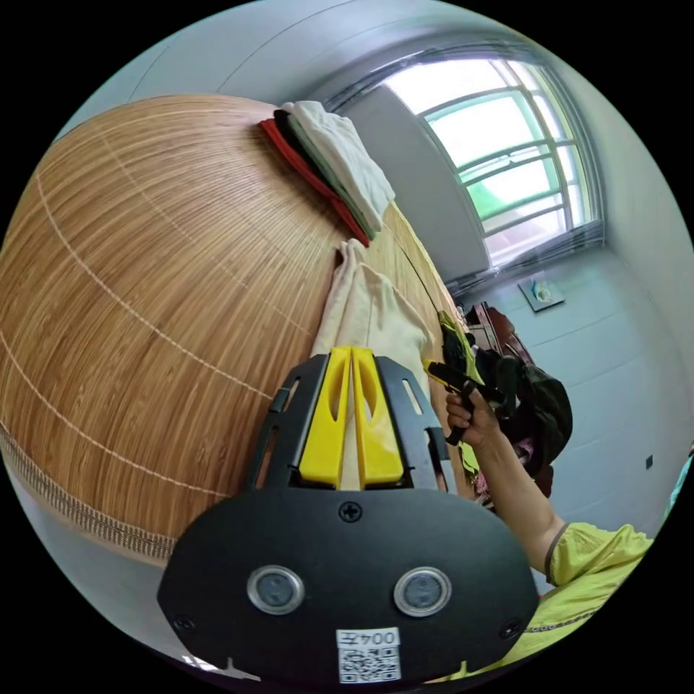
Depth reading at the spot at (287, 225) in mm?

207 mm

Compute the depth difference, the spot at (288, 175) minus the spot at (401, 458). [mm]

174 mm

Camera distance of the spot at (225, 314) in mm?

123 mm

